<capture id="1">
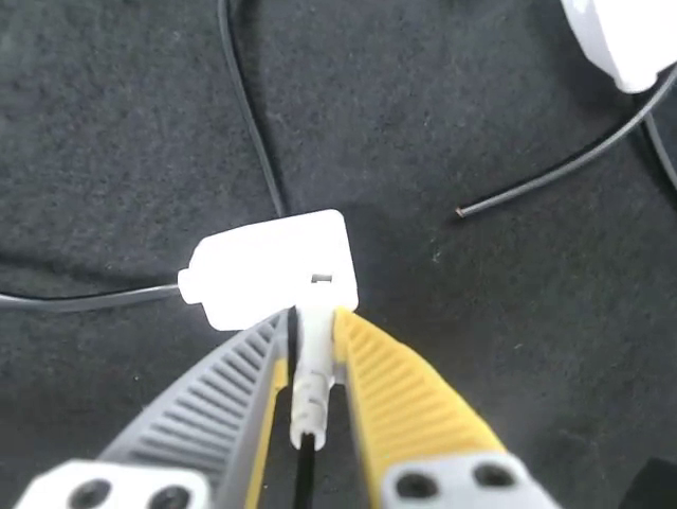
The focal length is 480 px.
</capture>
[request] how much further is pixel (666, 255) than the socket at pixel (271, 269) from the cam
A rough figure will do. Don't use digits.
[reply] Forty-six millimetres.
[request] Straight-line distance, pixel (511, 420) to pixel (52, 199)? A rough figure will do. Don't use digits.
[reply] Two hundred five millimetres.
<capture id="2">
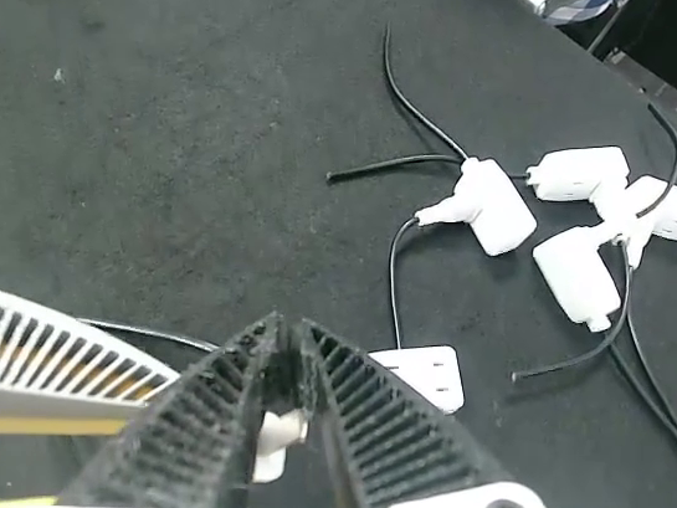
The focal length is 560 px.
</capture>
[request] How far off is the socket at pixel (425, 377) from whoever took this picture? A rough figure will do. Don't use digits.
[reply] Two hundred sixty-six millimetres.
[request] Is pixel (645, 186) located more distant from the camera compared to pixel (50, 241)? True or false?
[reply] True.
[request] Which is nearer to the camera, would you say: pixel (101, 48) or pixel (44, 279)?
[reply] Pixel (44, 279).
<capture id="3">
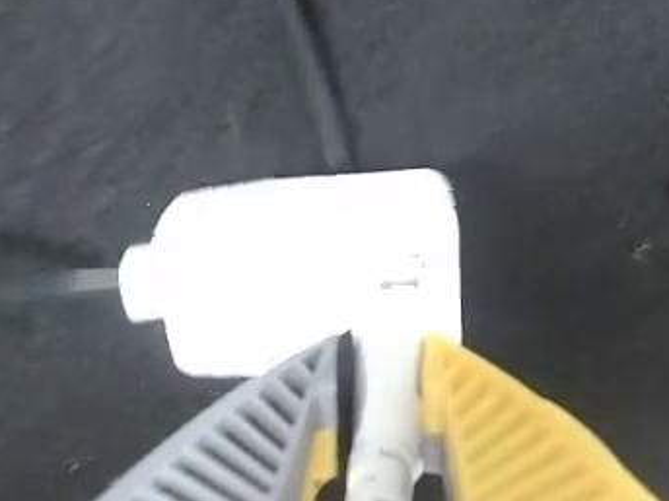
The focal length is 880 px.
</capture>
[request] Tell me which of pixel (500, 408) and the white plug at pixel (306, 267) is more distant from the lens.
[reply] The white plug at pixel (306, 267).
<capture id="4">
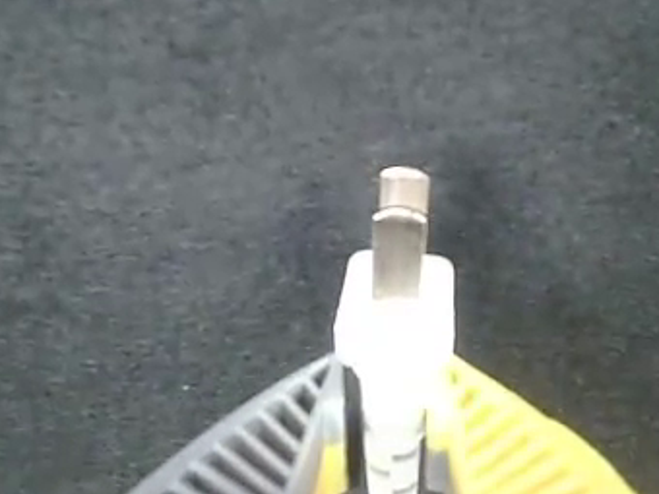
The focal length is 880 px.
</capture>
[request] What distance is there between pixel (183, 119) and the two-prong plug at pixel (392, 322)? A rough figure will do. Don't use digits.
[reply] Forty-nine millimetres.
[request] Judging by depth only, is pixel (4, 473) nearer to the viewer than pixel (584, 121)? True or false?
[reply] False.
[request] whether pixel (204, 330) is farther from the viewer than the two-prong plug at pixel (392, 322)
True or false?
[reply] True.
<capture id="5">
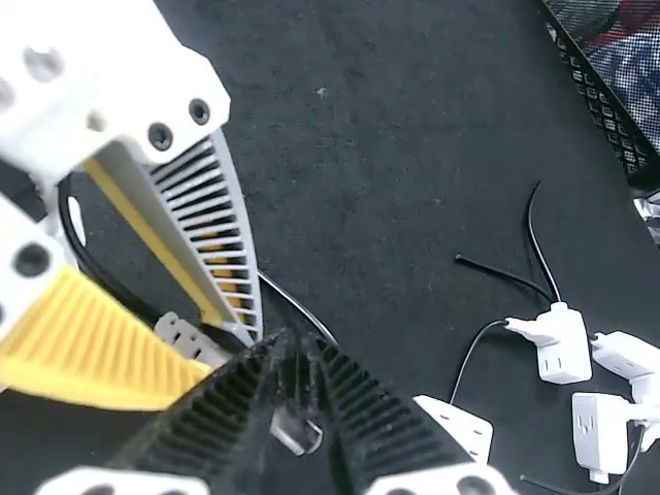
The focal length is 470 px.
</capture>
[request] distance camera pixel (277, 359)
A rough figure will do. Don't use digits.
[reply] One hundred fourteen millimetres.
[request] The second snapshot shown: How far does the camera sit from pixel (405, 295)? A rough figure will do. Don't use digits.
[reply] Three hundred ten millimetres.
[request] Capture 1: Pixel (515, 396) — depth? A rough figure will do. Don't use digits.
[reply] Two hundred twelve millimetres.
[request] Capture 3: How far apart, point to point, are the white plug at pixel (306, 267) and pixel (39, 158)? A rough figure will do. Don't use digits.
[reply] Fifty-three millimetres.
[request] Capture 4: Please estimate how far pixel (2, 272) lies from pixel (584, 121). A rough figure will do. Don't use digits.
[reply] One hundred millimetres.
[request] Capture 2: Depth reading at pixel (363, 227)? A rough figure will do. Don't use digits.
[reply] Three hundred twenty-four millimetres.
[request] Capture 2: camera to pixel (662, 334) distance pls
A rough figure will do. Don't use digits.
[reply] Three hundred thirty millimetres.
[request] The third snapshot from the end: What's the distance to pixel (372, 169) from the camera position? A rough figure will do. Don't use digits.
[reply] One hundred sixty-one millimetres.
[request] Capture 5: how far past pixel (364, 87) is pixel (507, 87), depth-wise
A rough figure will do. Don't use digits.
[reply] Fifty-eight millimetres.
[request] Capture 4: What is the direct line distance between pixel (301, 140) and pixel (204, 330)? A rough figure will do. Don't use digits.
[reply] Forty-one millimetres.
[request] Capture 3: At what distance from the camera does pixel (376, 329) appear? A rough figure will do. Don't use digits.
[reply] One hundred thirty-seven millimetres.
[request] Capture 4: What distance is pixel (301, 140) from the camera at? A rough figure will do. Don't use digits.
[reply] One hundred forty millimetres.
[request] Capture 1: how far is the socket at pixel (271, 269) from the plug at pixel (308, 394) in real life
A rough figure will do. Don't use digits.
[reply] Forty-three millimetres.
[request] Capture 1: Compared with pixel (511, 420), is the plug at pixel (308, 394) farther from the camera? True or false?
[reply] False.
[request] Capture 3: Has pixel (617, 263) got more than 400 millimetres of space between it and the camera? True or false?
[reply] False.
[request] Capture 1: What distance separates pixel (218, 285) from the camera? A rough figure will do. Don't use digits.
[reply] One hundred fifty-one millimetres.
